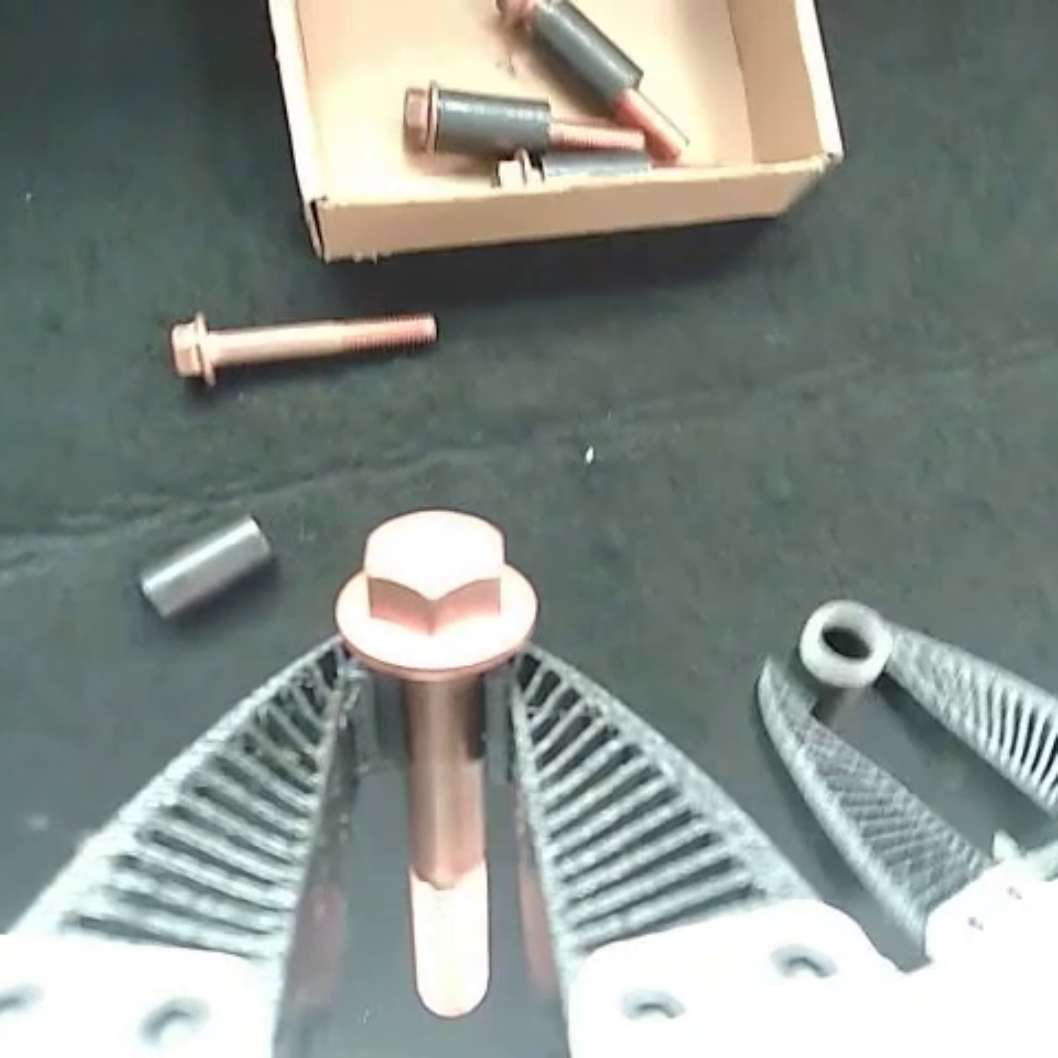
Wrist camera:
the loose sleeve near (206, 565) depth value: 11 inches
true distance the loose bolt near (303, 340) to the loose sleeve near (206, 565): 3 inches
